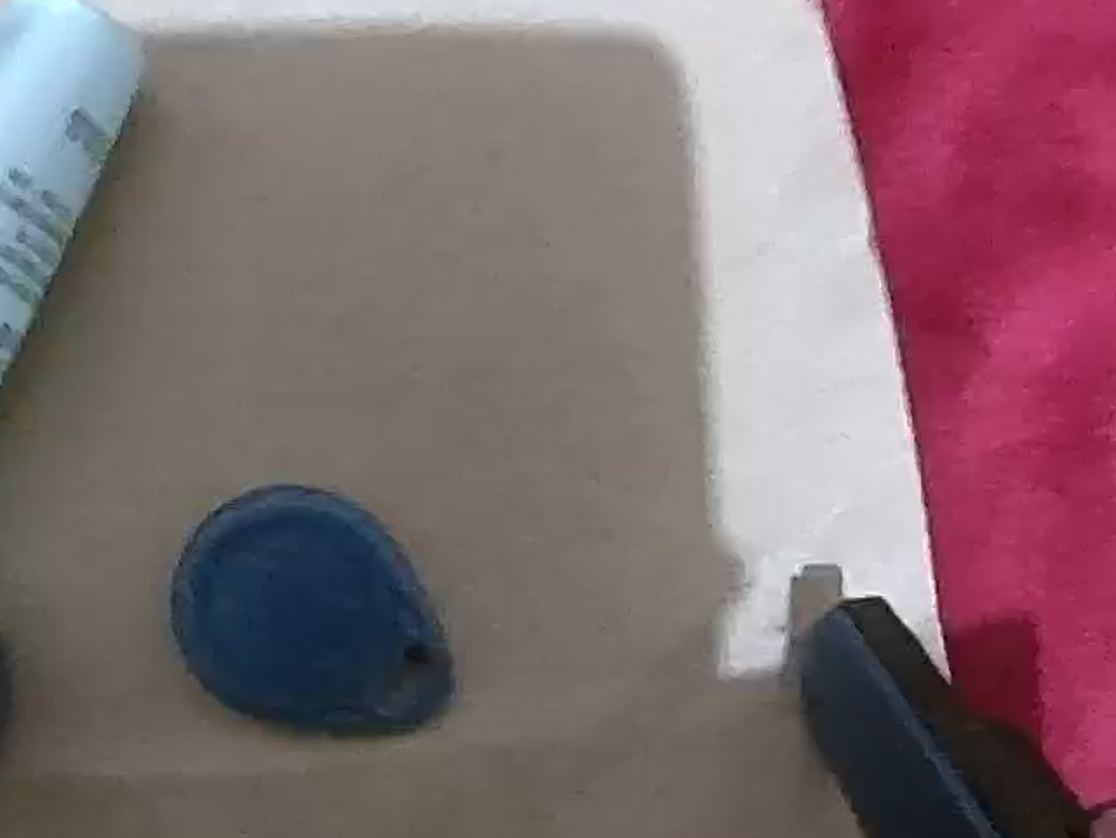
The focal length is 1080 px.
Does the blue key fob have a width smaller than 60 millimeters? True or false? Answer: True.
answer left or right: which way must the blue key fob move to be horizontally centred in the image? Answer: right
